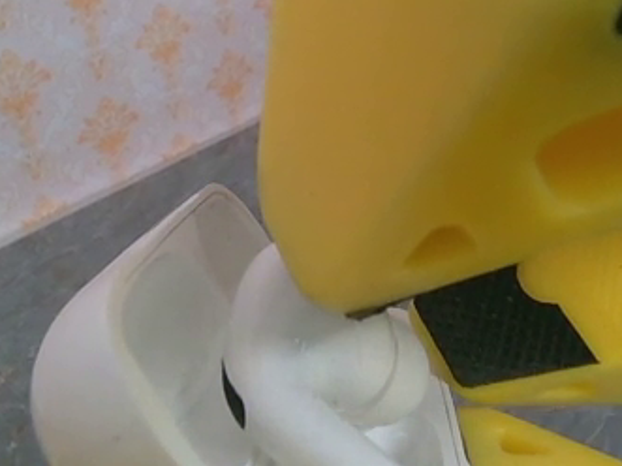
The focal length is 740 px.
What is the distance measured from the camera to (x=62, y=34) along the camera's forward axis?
0.567 m

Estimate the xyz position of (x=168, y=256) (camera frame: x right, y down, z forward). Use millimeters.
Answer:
(-14, 2, 75)

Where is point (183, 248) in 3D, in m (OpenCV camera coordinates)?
(-0.013, 0.002, 0.080)

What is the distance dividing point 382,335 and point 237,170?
1.901 ft

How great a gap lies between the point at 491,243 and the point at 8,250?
1.802 ft

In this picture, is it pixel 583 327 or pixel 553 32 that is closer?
pixel 553 32

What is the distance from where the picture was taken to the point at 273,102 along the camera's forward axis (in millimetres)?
61

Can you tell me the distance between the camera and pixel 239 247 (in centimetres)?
9.5

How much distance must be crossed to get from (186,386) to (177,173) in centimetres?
58.8

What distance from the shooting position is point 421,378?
76mm

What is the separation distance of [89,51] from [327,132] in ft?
1.907

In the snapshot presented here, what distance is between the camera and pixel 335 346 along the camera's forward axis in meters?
0.068

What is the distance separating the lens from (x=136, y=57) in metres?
0.627

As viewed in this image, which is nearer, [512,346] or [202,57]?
[512,346]

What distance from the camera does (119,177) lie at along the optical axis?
648 mm

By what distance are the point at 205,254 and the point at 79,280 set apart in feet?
1.503

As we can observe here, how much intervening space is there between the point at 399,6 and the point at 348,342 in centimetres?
3.5

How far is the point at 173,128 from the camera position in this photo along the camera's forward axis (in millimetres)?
689

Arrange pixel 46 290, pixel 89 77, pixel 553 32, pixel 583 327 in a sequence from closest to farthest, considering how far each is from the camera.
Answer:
pixel 553 32 < pixel 583 327 < pixel 46 290 < pixel 89 77

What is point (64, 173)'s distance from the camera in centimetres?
61.5

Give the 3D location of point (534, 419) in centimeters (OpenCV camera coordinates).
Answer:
(12.3, 10.2, 40.8)

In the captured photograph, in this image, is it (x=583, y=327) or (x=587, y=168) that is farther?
(x=583, y=327)

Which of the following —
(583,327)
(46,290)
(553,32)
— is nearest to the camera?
(553,32)
